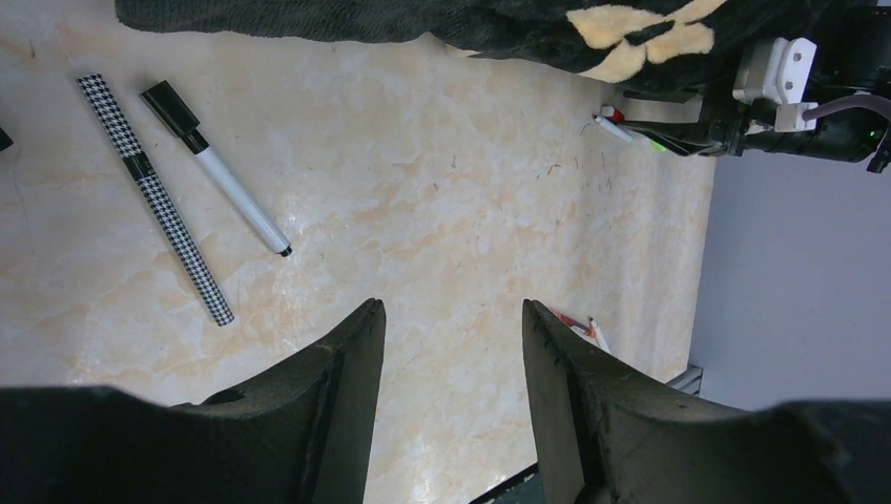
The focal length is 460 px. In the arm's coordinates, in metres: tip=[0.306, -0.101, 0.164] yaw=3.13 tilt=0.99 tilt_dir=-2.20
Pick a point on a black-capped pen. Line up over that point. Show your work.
Black-capped pen: pixel (216, 168)
Going straight down, the gripper lands at: (277, 261)
Offset right in the image ≈ -0.034 m
Offset up in the image ≈ 0.052 m
Image right, in the arm's axes = (cos(yaw), sin(yaw)) = (cos(3.13), sin(3.13)) = (-1.000, 0.012)
Image up, in the arm's axes = (-sin(yaw), cos(yaw)) = (-0.012, -1.000)
Move = offset right × image right + offset up × image up = -0.034 × (-1.000, 0.012) + 0.052 × (-0.012, -1.000) = (0.033, -0.052) m
Target = tip + move = (0.306, -0.101) + (0.033, -0.052) = (0.339, -0.153) m
Length of the move = √(0.033² + (-0.052)²) = 0.062 m
Already lined up (within 0.02 m)? 0.062 ≥ 0.02, so no
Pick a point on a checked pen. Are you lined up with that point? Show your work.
Checked pen: pixel (158, 201)
Going straight down, the gripper lands at: (277, 261)
Offset right in the image ≈ -0.058 m
Offset up in the image ≈ 0.035 m
Image right, in the arm's axes = (cos(yaw), sin(yaw)) = (cos(3.13), sin(3.13)) = (-1.000, 0.012)
Image up, in the arm's axes = (-sin(yaw), cos(yaw)) = (-0.012, -1.000)
Move = offset right × image right + offset up × image up = -0.058 × (-1.000, 0.012) + 0.035 × (-0.012, -1.000) = (0.058, -0.036) m
Target = tip + move = (0.306, -0.101) + (0.058, -0.036) = (0.364, -0.137) m
Length of the move = √(0.058² + (-0.036)²) = 0.068 m
Lined up (within 0.02 m)? 0.068 ≥ 0.02, so no
